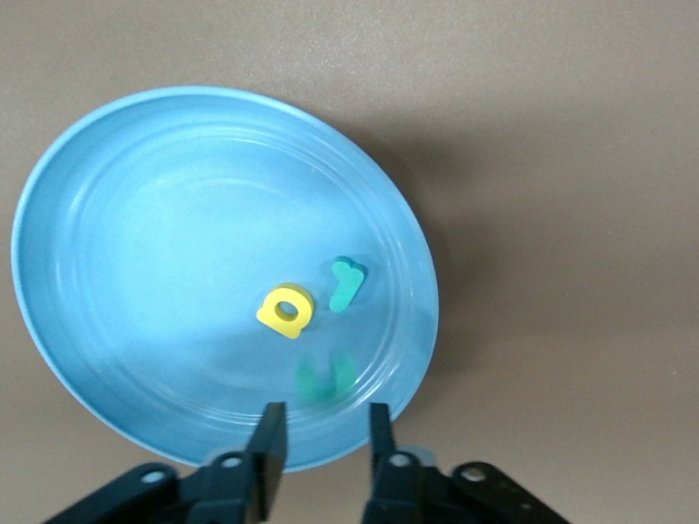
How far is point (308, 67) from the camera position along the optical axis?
0.179m

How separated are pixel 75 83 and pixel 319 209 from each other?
119 millimetres

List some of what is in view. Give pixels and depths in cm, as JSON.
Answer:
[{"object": "blue plate", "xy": [120, 217], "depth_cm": 19.8}]

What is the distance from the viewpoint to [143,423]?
229 millimetres

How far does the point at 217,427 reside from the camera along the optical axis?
0.772 feet

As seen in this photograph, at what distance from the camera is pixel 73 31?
0.176m

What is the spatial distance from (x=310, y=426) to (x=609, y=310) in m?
0.167

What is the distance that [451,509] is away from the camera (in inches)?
4.12

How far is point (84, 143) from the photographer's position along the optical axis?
173mm

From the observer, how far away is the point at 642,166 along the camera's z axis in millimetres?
188

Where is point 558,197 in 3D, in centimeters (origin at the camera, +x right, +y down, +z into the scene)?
(9.5, -3.2, 19.4)

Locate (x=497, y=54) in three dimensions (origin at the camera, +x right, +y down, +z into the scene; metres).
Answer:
(0.060, -0.088, 0.174)

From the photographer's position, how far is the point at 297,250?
0.201m

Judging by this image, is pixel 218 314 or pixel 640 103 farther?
pixel 218 314

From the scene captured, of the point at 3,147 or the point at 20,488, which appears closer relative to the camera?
the point at 3,147

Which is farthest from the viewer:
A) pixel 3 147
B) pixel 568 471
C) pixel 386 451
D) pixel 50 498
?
pixel 50 498

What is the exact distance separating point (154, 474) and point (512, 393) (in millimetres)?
188

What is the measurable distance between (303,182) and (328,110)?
0.033 meters
